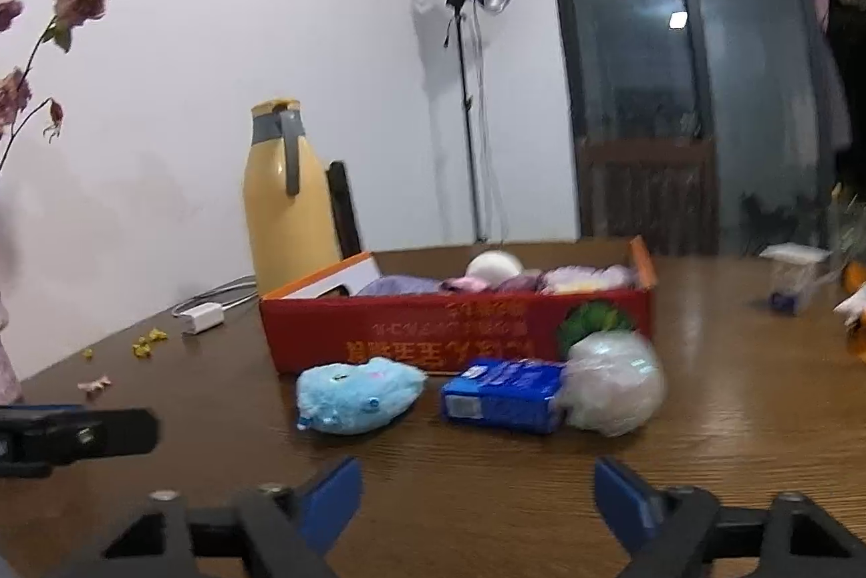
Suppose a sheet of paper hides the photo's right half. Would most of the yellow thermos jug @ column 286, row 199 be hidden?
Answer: no
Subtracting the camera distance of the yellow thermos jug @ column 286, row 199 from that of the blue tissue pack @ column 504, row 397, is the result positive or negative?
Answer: negative
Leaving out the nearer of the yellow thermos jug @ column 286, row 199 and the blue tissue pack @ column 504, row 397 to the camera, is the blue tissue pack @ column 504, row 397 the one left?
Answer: no
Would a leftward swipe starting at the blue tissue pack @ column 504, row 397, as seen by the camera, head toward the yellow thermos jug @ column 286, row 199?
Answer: yes
